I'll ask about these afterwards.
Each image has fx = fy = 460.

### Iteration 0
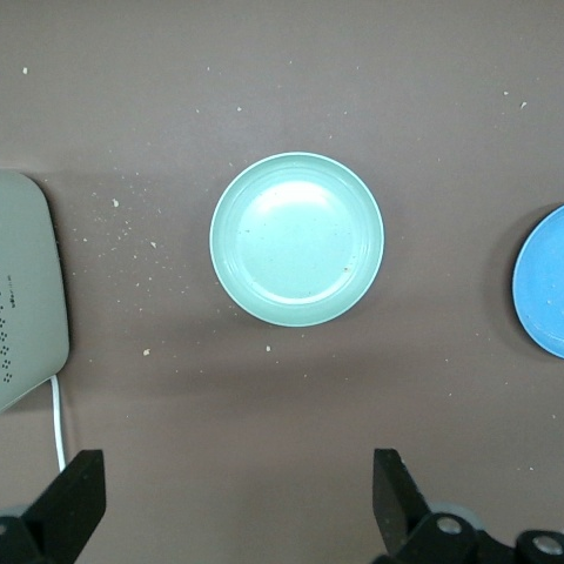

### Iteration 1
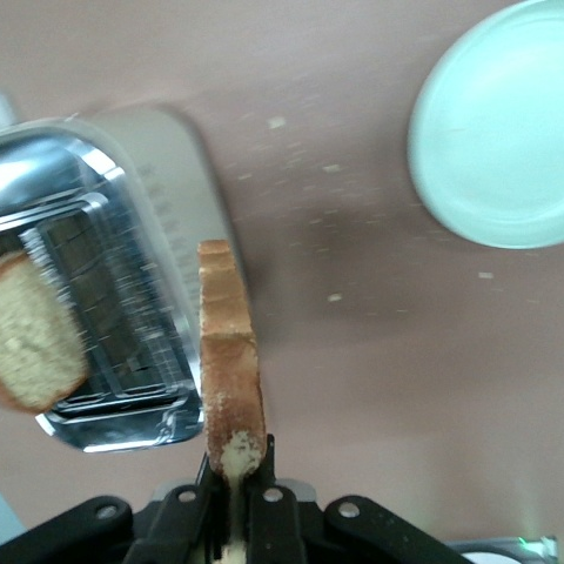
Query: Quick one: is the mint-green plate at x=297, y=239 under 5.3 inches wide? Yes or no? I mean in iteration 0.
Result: no
